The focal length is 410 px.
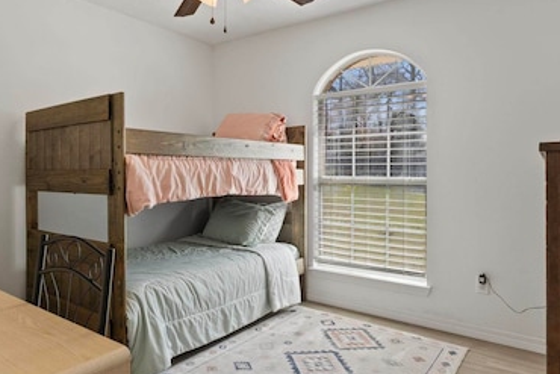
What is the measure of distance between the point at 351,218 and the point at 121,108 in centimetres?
227

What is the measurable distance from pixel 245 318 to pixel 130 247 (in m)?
1.15

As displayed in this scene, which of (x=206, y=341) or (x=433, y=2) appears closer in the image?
(x=206, y=341)

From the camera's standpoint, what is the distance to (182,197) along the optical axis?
246 centimetres

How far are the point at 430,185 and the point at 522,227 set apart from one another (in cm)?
61

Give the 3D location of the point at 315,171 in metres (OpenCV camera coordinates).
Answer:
(0.28, -0.14, 3.75)

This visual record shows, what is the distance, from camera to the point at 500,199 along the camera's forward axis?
3.04 meters

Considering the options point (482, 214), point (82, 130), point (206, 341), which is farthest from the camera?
point (482, 214)

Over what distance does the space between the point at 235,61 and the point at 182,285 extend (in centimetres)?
247

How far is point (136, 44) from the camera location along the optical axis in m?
3.35

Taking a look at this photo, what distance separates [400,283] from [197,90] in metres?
2.55

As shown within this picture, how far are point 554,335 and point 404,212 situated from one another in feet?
7.67

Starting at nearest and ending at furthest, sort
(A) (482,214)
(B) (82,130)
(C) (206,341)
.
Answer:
(B) (82,130) → (C) (206,341) → (A) (482,214)

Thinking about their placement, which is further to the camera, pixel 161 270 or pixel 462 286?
pixel 462 286

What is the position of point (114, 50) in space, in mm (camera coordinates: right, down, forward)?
(-1382, -1134, 3152)

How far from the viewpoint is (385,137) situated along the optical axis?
3488 millimetres

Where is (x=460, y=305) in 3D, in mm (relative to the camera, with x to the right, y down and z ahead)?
(1229, 824, 3192)

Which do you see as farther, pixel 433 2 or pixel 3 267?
pixel 433 2

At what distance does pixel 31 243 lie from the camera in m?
2.45

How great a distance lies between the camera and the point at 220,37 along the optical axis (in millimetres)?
3954

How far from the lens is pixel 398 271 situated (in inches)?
136

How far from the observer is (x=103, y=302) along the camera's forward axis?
1618 mm

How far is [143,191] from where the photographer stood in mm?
2082
